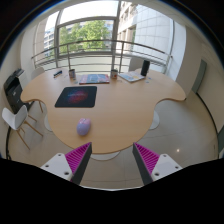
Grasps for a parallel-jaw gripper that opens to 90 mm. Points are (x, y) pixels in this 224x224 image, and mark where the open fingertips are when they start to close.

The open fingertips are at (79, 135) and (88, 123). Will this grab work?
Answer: No

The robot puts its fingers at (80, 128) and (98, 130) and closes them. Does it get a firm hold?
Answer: No

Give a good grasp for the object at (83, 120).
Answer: [[75, 128], [92, 126]]

